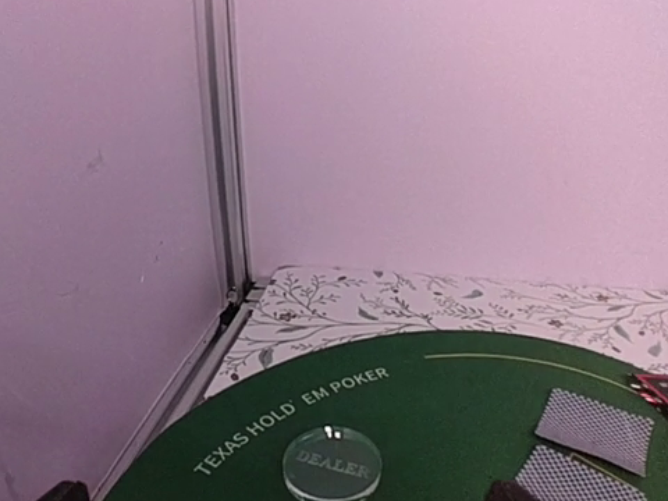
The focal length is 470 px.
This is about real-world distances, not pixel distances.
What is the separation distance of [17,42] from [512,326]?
1.458 ft

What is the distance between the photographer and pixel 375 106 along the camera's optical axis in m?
0.459

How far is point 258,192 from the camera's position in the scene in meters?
0.512

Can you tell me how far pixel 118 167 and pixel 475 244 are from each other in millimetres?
362

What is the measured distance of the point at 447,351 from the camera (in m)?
0.385

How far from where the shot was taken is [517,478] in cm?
25.8

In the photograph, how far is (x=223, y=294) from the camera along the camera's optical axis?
531 mm

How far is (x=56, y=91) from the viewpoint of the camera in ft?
0.801

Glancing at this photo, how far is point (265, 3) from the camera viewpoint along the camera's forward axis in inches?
16.89

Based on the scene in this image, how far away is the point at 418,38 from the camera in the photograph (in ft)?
1.397

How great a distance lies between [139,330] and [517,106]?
40.7 centimetres

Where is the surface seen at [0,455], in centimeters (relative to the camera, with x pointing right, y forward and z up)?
(-18.6, 20.2, -11.5)

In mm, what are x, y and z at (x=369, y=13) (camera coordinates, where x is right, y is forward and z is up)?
(38, 422, 229)

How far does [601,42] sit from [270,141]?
360 mm

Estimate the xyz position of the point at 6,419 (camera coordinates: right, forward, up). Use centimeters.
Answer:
(-18.4, 21.1, -9.5)

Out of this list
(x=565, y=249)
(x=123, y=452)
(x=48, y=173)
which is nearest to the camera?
(x=48, y=173)

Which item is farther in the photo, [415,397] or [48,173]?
[415,397]

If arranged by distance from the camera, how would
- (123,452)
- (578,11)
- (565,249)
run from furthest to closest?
(565,249) > (578,11) > (123,452)

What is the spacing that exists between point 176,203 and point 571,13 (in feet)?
1.393

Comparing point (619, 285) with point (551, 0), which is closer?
point (551, 0)

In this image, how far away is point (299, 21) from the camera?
433 millimetres

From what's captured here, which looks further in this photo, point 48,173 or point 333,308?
point 333,308

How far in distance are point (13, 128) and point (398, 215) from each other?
1.240ft
